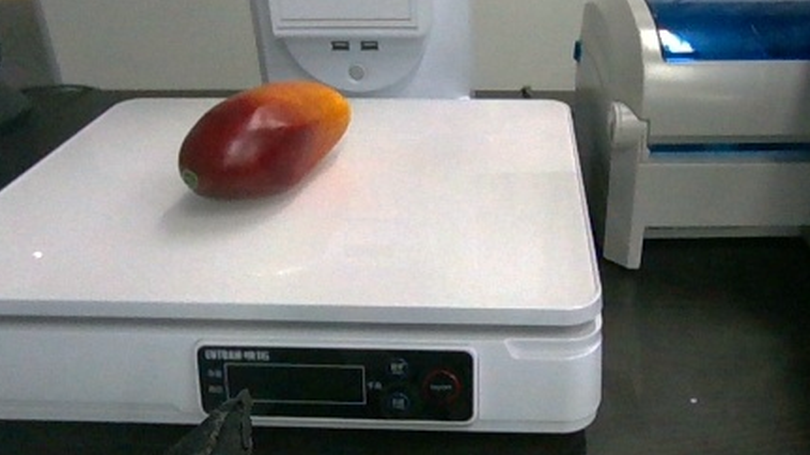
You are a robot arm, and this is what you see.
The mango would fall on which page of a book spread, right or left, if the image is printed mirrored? Right.
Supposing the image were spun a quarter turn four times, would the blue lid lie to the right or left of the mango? Right.
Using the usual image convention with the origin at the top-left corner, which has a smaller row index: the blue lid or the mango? The blue lid.
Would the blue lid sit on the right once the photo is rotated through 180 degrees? No.
